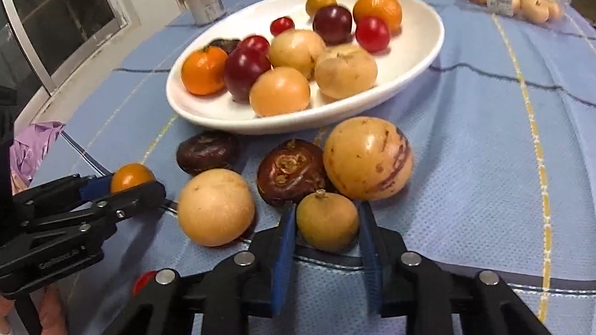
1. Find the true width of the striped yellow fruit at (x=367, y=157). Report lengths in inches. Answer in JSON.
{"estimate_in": 1.7}
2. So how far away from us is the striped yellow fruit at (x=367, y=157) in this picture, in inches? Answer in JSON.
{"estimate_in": 4.4}
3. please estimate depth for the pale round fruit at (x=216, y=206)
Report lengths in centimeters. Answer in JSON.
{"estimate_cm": 12.1}
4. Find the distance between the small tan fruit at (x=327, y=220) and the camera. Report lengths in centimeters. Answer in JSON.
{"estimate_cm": 11.0}
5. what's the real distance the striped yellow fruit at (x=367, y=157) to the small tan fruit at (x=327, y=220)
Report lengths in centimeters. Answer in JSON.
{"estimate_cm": 3.2}
